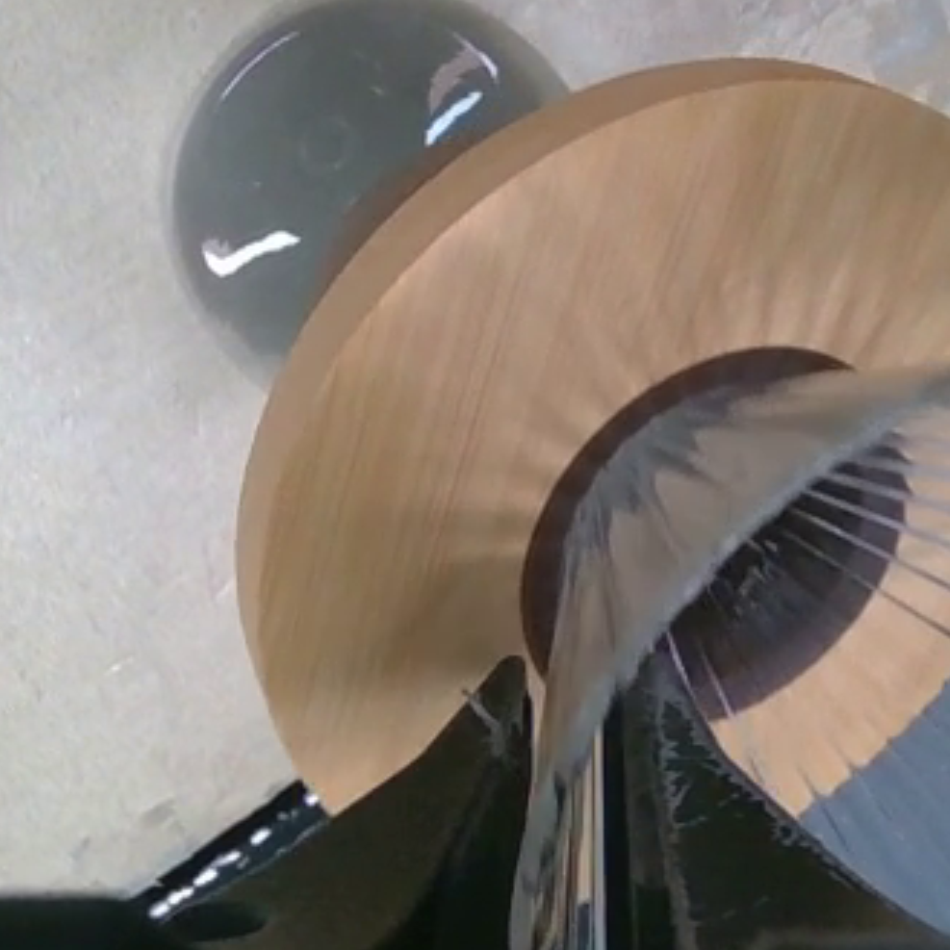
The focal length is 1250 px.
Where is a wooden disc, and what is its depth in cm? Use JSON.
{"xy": [734, 206], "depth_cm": 13.8}
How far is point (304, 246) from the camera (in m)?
0.264
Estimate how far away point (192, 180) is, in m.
0.247
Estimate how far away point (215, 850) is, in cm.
33.0
